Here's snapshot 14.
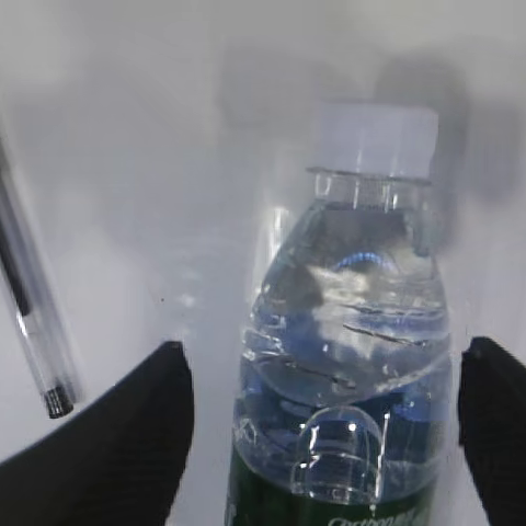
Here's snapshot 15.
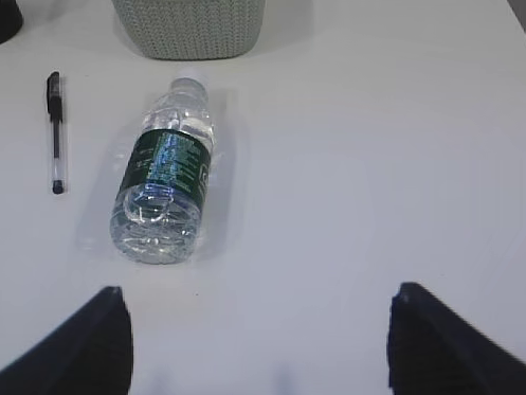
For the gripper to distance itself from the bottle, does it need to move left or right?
right
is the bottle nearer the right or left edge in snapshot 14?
right
